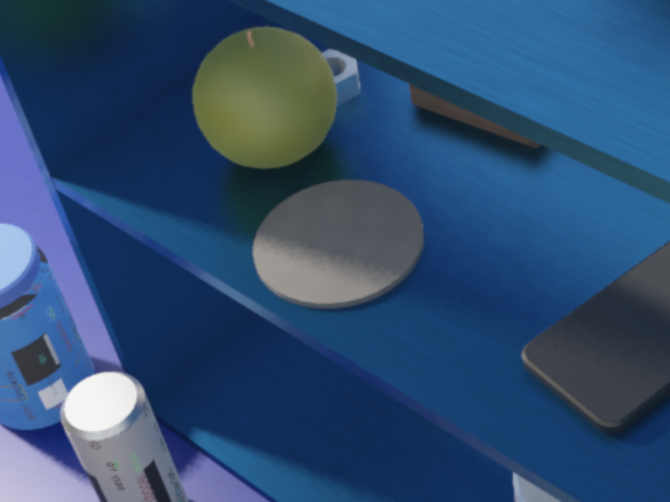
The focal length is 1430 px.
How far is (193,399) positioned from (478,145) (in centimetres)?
32.4

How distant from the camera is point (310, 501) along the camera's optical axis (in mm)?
968

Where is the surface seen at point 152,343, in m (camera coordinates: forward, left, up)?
(1.023, 0.129, -0.065)

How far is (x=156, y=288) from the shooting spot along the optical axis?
100.2 cm

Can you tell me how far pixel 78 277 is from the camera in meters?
1.17

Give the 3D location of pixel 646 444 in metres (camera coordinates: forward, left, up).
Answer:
(0.678, -0.148, -0.092)

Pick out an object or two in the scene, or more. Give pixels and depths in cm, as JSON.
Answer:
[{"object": "jar", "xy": [8, 323], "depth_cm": 98.0}, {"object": "coaster", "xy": [339, 243], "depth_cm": 80.0}, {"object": "can", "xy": [127, 460], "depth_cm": 89.9}, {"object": "phone", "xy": [655, 326], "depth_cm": 71.6}]

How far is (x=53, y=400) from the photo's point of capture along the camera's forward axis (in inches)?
41.07

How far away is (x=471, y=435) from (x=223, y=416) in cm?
36.3

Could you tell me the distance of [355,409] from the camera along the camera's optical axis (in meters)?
1.01

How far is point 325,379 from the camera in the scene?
3.409 ft

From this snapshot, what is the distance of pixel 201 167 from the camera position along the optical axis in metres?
0.87

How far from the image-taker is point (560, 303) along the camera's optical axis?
74.8 cm

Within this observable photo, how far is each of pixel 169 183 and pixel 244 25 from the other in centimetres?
14.8
